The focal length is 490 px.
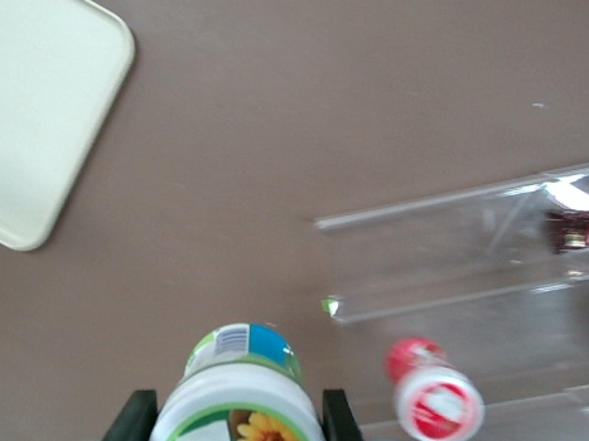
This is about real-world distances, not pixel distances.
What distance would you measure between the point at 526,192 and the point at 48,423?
579 mm

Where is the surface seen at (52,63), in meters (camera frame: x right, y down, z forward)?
(-0.248, -0.161, 0.490)

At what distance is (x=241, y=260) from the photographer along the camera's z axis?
1.674 feet

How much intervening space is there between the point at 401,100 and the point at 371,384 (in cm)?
29.9

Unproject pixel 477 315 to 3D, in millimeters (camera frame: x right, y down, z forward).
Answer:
(189, 99, 508)

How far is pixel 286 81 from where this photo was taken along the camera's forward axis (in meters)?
0.491

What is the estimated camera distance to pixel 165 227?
1.666 ft

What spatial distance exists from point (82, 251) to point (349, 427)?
1.519 ft

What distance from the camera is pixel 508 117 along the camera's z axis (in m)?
0.492

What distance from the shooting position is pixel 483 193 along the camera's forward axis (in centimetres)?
49.9

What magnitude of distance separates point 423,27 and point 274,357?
16.22 inches

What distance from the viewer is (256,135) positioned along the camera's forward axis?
1.629 feet

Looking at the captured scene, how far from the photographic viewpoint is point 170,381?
0.525 meters

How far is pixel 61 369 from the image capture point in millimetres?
526

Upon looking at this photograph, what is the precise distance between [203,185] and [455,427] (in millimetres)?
320

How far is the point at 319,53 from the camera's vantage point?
19.19 inches

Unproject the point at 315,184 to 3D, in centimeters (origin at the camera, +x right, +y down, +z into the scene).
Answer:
(2.1, -3.6, 50.1)

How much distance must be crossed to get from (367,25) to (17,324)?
0.490m
